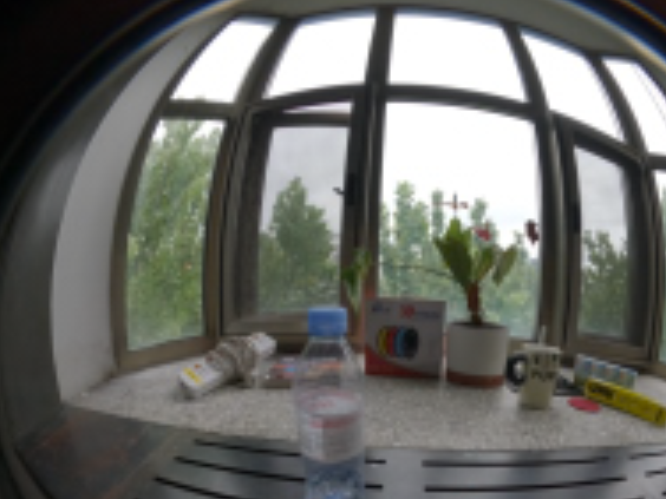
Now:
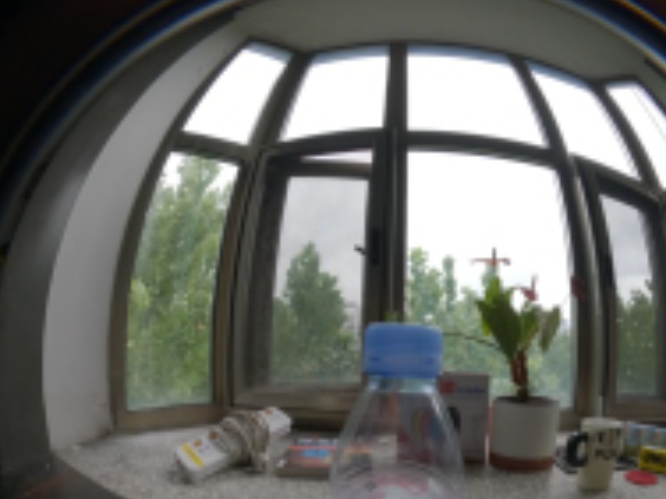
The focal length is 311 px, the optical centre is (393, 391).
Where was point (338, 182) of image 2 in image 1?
[320, 130]
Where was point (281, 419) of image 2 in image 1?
[267, 342]
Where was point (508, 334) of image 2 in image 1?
[463, 268]
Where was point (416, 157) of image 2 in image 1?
[394, 108]
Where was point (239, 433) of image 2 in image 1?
[231, 355]
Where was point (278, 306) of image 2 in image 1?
[264, 240]
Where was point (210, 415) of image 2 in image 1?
[203, 346]
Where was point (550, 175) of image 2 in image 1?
[528, 128]
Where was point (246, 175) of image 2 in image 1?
[232, 130]
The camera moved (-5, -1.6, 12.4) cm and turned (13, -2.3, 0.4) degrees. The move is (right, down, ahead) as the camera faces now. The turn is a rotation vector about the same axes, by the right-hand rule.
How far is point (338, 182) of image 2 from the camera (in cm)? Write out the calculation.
Same point in image 1: (320, 130)
Lens distortion: too large to triangulate
Depth by eye ≈ 95.9 cm
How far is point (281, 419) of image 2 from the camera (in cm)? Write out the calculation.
Same point in image 1: (267, 342)
Lens distortion: too large to triangulate
Depth by eye ≈ 72.3 cm
